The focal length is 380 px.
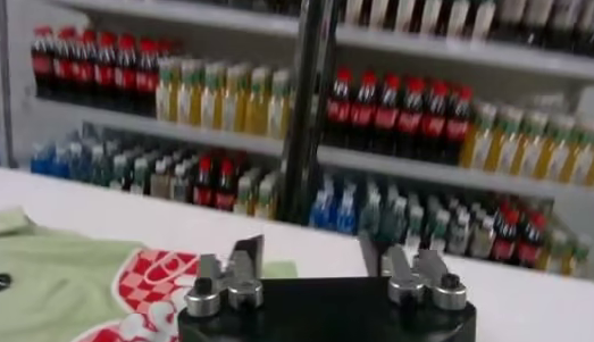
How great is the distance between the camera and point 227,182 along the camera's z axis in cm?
106.1

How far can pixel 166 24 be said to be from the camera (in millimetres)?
1106

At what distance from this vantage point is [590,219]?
3.586ft

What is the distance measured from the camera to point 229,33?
1.10 meters

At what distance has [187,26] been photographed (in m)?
1.10

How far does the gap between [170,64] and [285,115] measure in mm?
334

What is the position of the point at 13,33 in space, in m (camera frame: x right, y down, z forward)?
(-0.881, -0.426, 1.159)

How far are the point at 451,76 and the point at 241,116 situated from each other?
600mm

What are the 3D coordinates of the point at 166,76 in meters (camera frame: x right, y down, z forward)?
(-0.353, -0.255, 1.013)

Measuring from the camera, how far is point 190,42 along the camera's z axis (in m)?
1.12

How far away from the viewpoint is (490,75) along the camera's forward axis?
1.02 meters

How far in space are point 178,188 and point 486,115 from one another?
2.762 feet

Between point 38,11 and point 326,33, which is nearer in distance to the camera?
point 326,33

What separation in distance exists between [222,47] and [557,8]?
0.89 meters

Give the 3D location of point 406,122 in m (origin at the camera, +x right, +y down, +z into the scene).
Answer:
(0.279, -0.125, 0.955)

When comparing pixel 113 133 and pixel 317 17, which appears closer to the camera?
pixel 317 17

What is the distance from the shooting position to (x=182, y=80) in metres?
1.01

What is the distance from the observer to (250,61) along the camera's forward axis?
1.10 metres

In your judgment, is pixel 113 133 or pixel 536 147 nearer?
pixel 536 147

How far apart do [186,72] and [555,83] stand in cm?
100.0

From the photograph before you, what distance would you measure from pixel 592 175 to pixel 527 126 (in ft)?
0.71
